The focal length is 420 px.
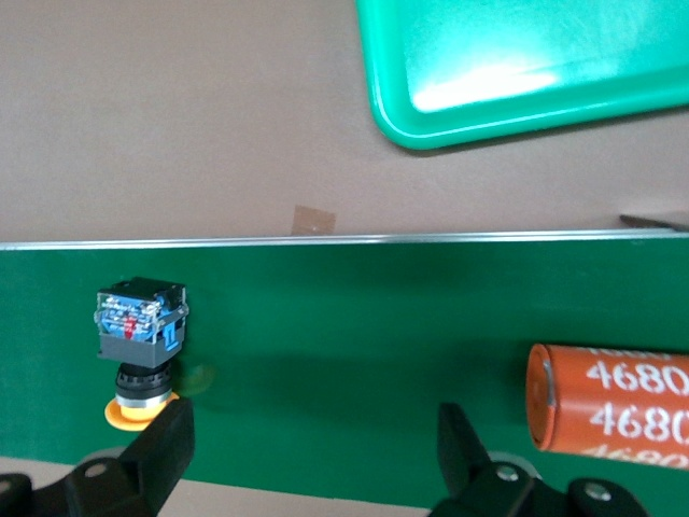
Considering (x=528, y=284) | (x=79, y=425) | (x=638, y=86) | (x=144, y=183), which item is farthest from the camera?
(x=144, y=183)

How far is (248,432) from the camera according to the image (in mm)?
243

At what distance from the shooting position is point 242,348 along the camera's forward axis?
234 millimetres

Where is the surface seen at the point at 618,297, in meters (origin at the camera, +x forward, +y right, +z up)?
(0.185, 0.121, -0.017)

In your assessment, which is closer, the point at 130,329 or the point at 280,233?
the point at 130,329

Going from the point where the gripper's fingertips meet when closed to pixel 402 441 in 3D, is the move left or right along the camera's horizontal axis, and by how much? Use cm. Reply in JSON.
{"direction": "right", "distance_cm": 4.0}

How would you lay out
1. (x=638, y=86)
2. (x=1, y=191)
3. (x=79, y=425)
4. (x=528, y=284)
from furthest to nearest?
(x=1, y=191) > (x=79, y=425) > (x=638, y=86) > (x=528, y=284)

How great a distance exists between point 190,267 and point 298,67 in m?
0.144

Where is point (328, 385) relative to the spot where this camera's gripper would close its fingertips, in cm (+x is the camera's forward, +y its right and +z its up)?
(6.2, 0.1, -0.8)

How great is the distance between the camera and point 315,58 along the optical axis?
0.263 m

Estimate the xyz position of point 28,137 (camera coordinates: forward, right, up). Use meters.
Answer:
(0.324, -0.250, 0.097)

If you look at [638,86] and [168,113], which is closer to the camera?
[638,86]

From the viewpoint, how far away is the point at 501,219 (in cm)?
25.7

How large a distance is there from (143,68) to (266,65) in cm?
9.3

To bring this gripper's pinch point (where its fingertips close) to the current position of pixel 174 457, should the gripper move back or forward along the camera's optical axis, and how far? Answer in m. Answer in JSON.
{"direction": "back", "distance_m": 0.031}

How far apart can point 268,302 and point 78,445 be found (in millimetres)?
178

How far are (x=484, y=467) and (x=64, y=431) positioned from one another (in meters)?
0.288

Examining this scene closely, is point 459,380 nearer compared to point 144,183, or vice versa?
point 459,380

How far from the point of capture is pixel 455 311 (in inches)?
7.98

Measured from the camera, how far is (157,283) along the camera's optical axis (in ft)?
0.759

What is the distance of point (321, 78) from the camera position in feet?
0.867

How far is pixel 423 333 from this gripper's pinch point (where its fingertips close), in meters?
0.070

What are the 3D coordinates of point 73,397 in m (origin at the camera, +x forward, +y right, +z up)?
(0.269, -0.178, -0.090)

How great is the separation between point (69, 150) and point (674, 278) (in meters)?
0.393

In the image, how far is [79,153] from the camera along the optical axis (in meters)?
0.317

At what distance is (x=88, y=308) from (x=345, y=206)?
17.2 centimetres

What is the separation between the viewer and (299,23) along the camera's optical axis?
261 mm
